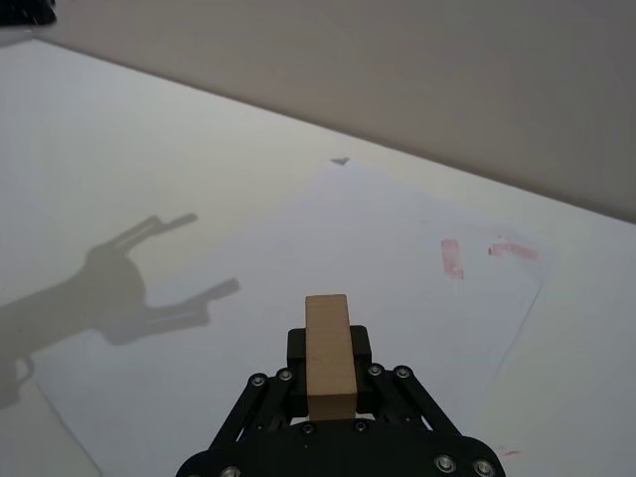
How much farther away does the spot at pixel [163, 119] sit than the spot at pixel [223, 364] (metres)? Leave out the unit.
0.211
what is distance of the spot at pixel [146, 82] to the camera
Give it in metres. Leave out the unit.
0.512
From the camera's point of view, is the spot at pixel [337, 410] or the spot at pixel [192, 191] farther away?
spot at pixel [192, 191]
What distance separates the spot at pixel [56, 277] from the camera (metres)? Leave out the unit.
0.280
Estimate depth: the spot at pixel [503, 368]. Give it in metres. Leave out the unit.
0.228
